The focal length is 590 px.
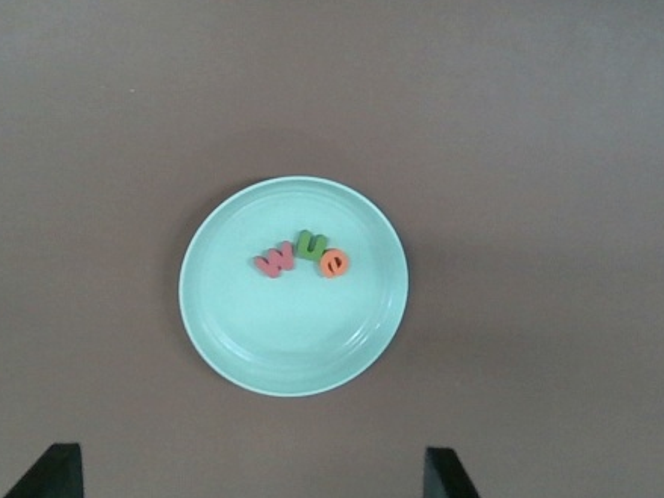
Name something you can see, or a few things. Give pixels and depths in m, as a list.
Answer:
- green plate (263, 336): 0.530 m

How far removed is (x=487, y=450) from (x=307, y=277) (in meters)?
0.267

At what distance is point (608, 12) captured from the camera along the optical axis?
20.42 inches

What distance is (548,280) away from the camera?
570 mm

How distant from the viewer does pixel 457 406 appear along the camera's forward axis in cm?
58.6

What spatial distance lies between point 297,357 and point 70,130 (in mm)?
278

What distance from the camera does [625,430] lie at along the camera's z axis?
627 mm

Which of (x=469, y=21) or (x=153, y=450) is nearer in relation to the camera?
(x=469, y=21)

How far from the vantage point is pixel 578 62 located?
1.721 feet

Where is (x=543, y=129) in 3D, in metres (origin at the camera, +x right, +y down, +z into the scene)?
(0.189, -0.107, 0.533)

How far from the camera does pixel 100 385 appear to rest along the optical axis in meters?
0.521

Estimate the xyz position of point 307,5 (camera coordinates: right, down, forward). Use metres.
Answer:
(-0.020, -0.198, 0.473)

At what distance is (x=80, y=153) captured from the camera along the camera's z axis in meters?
0.470

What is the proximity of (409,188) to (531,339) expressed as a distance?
0.651 ft

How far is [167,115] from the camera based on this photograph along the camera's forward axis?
1.557 feet

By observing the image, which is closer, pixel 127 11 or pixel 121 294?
pixel 127 11

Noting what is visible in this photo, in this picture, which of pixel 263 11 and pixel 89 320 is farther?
pixel 89 320

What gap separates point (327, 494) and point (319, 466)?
0.033 meters
